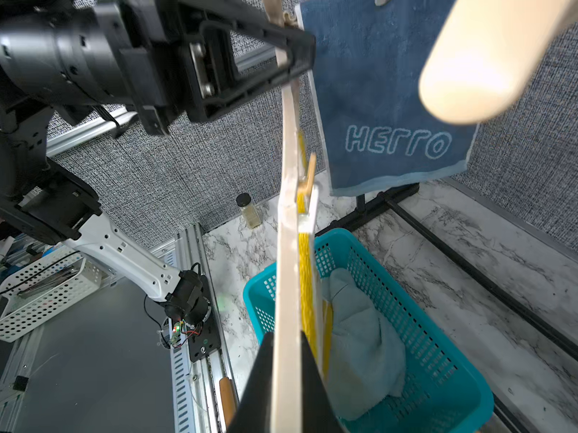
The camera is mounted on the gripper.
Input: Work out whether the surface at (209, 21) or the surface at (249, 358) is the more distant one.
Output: surface at (249, 358)
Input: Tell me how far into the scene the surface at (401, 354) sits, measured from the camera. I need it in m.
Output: 0.441
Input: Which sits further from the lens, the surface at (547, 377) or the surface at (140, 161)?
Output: surface at (140, 161)
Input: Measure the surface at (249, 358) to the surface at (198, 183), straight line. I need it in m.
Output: 0.494
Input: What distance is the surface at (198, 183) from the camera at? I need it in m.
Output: 0.761
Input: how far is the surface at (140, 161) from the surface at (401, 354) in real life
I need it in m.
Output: 0.745
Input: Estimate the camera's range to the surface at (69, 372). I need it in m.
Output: 0.596
